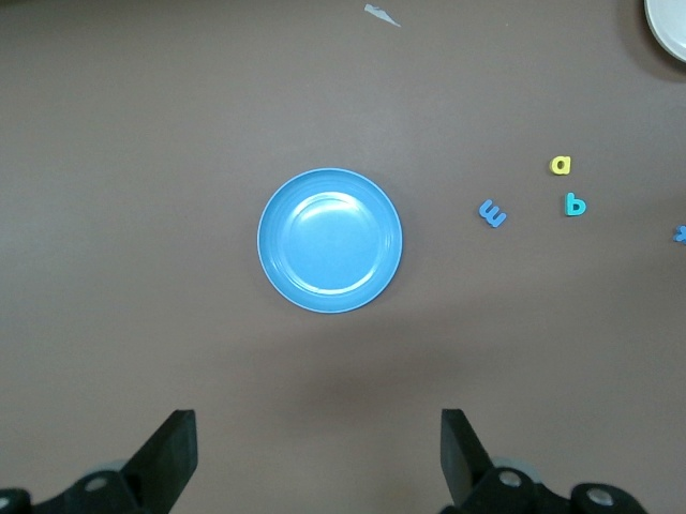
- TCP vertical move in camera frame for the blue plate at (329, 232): Up.
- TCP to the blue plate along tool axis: 426 mm.
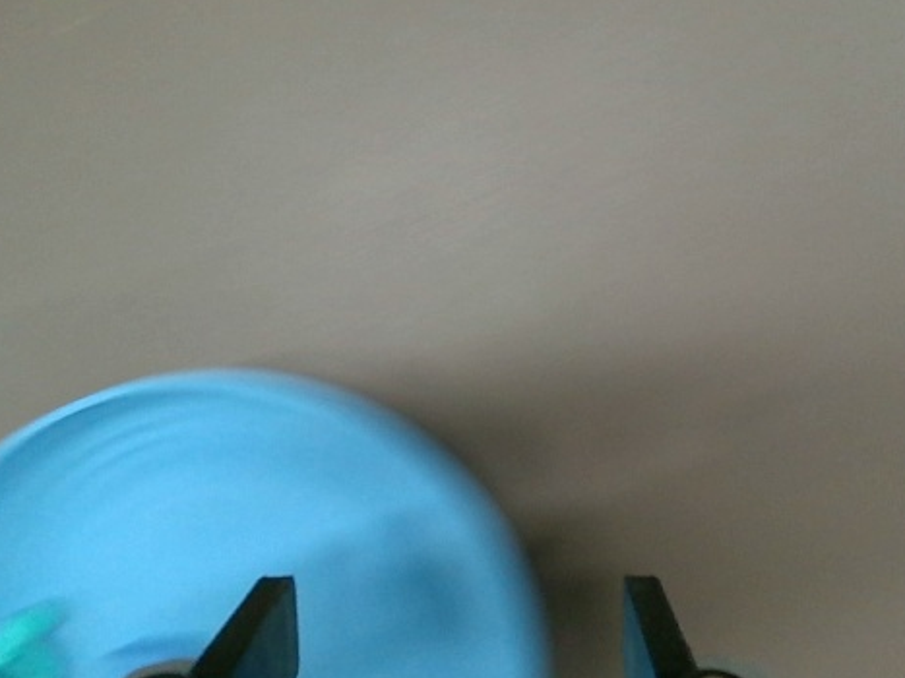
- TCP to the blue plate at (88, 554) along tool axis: 76 mm.
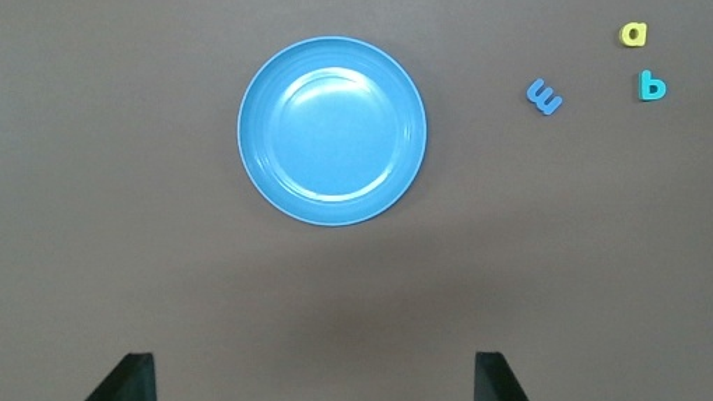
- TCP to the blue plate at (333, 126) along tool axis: 426 mm.
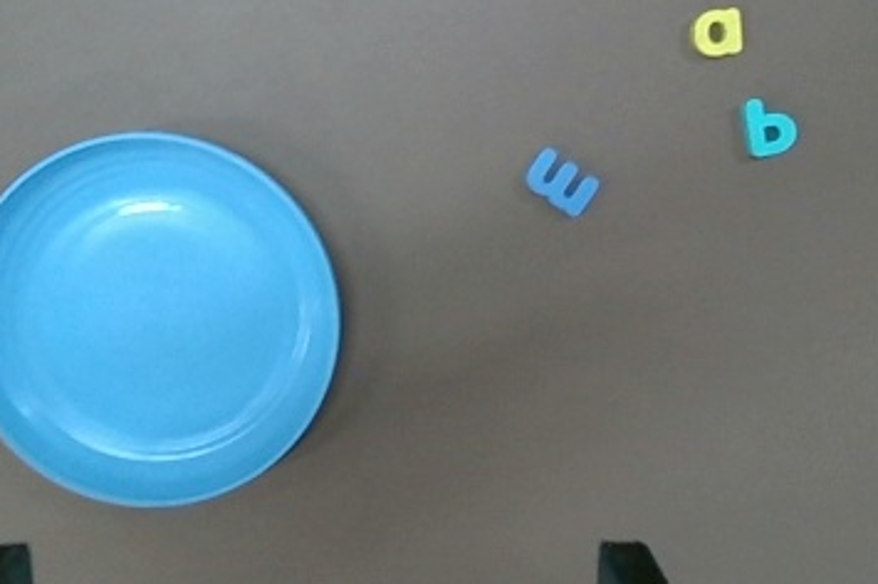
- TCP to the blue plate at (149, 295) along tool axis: 346 mm.
